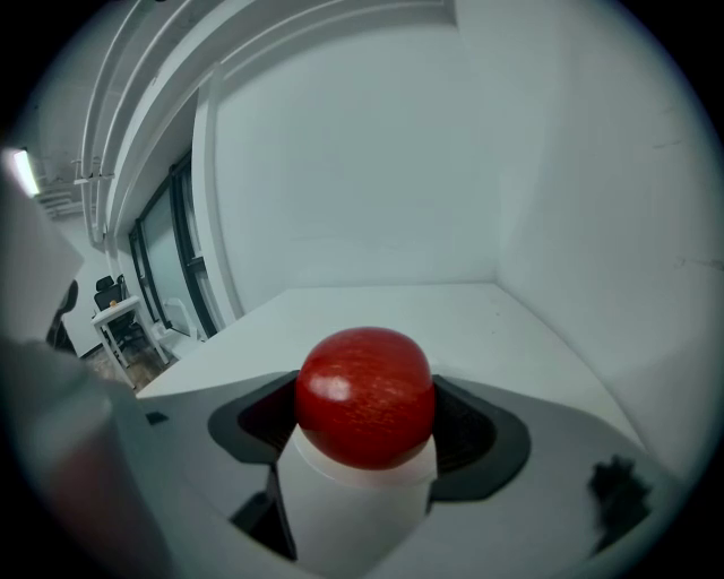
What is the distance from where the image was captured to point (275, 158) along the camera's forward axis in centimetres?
41.3

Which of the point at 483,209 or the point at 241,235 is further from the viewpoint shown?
the point at 241,235

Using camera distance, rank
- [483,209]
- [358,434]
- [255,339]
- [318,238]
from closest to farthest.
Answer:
[358,434] → [255,339] → [483,209] → [318,238]

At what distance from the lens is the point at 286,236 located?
49.1 centimetres

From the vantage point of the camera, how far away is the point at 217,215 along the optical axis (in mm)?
520

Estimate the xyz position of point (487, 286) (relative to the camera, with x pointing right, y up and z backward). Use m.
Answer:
(0.313, 0.005, -0.378)

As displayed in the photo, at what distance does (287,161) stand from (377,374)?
1.901 ft

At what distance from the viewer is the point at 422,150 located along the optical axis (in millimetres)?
336

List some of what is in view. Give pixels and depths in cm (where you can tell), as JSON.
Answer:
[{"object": "plate", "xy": [352, 503]}, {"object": "apple", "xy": [367, 394], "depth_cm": 7.5}]

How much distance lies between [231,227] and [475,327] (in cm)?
78.9

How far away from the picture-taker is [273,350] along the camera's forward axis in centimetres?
24.2

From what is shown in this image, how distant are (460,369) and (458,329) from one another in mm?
84

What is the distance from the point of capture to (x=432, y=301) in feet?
1.13

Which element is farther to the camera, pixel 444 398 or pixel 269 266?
pixel 269 266

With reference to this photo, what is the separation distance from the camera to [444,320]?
27.1 cm

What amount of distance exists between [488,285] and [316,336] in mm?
425

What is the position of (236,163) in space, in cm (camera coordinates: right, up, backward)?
(-44.8, 44.4, -44.0)

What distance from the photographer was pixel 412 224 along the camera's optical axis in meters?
0.40
